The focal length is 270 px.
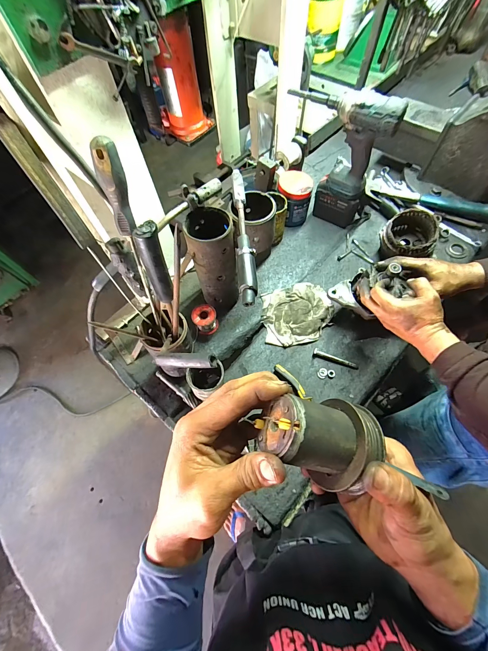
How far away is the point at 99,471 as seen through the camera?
4.292ft

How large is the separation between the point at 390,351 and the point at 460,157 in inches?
22.03

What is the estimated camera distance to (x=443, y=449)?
593 mm

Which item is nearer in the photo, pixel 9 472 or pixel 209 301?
pixel 209 301

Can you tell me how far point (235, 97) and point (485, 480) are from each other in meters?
1.47

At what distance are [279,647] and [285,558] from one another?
0.13 meters

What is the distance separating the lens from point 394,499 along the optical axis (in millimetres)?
192

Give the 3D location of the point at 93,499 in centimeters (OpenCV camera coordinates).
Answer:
(-69.0, 79.7, 125.4)

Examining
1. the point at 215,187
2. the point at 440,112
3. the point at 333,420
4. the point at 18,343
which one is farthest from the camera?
the point at 18,343

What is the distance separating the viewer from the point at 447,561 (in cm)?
22.2

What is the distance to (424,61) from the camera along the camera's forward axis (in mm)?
1214

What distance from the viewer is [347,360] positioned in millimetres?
620

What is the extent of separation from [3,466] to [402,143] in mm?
2151

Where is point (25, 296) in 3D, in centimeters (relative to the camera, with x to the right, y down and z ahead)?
(-141.1, -18.7, 177.5)

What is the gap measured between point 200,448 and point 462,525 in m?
1.44

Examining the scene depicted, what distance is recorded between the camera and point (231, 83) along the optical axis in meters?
1.08

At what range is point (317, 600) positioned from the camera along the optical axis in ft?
0.91

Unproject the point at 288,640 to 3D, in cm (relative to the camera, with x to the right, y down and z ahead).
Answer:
(3.6, 25.7, 22.4)

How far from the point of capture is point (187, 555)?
0.24m

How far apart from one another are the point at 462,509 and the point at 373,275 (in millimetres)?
1176

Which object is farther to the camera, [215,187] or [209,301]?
[209,301]

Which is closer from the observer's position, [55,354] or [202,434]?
[202,434]

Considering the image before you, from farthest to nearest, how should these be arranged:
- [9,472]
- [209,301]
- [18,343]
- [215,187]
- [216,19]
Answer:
[18,343] > [9,472] > [216,19] > [209,301] > [215,187]
